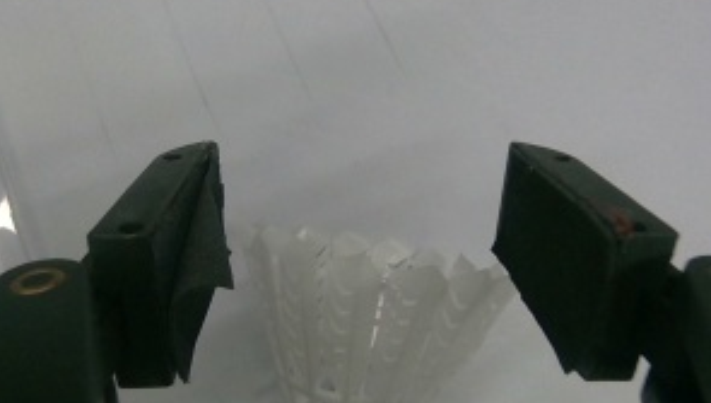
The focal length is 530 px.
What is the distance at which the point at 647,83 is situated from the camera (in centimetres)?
18.0

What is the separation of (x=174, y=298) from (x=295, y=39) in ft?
0.359

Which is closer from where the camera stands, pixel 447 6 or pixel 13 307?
pixel 13 307

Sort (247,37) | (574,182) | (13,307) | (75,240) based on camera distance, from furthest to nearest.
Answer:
(247,37), (75,240), (574,182), (13,307)

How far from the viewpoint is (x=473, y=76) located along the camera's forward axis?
172 mm

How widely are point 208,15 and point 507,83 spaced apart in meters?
0.099

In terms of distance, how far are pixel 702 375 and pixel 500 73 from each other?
0.418 feet

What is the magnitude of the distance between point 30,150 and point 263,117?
0.225 feet

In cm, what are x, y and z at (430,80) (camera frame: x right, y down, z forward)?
(2.4, -3.9, 17.0)

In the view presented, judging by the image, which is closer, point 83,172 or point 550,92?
point 83,172

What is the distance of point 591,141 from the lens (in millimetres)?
172

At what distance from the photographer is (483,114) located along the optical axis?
17.0 centimetres

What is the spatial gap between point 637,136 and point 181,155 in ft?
0.482

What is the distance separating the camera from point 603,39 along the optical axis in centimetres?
18.2

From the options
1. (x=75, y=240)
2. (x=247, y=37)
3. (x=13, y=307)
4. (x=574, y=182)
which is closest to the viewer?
(x=13, y=307)

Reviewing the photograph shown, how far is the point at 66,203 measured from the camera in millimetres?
147

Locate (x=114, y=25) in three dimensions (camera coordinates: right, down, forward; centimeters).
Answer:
(-7.5, -5.5, 16.2)

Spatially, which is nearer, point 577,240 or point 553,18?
point 577,240

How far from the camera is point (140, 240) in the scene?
73 millimetres

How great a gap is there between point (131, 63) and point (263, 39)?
0.136ft

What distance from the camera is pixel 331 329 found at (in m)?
0.107

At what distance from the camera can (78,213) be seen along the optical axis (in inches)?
5.77

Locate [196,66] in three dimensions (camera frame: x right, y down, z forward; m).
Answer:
(-0.049, -0.042, 0.161)
